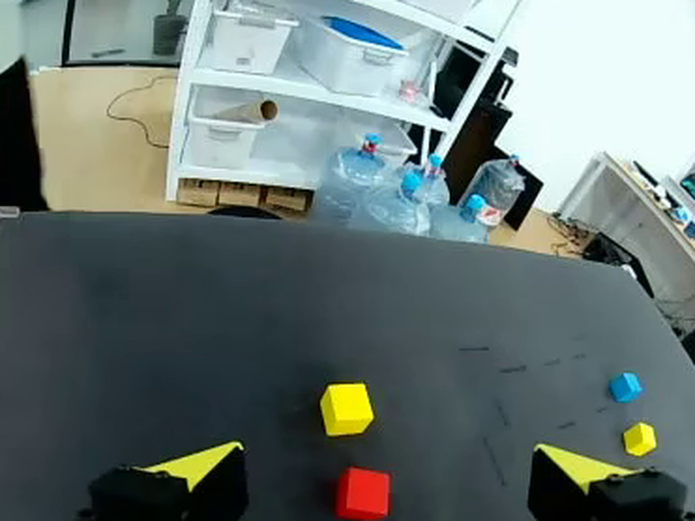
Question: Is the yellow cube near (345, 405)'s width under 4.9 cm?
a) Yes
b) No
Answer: a

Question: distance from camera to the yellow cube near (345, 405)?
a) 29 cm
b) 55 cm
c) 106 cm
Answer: a

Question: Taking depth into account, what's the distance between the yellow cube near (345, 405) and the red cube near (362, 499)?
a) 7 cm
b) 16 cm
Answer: a

